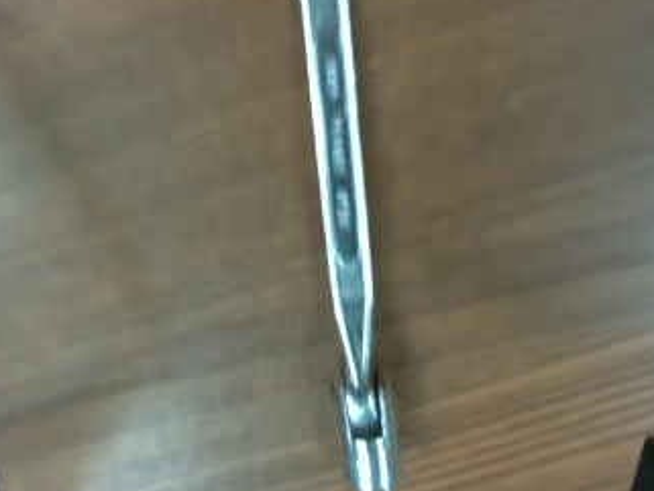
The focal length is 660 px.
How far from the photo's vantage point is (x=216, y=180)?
0.550 ft

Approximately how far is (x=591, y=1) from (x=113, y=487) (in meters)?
0.19

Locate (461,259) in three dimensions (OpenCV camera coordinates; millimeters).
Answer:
(35, 4, 172)

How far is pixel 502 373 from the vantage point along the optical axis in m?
0.18

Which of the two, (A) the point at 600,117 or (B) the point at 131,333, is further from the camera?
(B) the point at 131,333

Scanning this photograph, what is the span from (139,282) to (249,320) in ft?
0.10

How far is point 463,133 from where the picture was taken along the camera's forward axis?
162mm

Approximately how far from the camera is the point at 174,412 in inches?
7.50

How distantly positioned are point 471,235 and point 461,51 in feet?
0.15

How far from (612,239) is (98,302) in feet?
0.45

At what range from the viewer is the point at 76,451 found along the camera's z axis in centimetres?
19.6

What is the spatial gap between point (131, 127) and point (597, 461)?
6.20 inches

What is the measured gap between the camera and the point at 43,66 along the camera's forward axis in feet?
0.52

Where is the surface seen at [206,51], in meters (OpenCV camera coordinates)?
(-0.029, -0.047, 0.157)

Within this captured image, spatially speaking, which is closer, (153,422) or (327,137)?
(327,137)

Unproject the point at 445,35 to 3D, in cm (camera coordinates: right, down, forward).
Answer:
(2.8, -4.9, 15.4)

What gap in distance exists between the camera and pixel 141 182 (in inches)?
6.64

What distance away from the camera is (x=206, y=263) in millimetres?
175

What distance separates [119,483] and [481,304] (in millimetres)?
120

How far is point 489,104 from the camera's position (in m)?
0.16

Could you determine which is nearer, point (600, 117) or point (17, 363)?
point (600, 117)
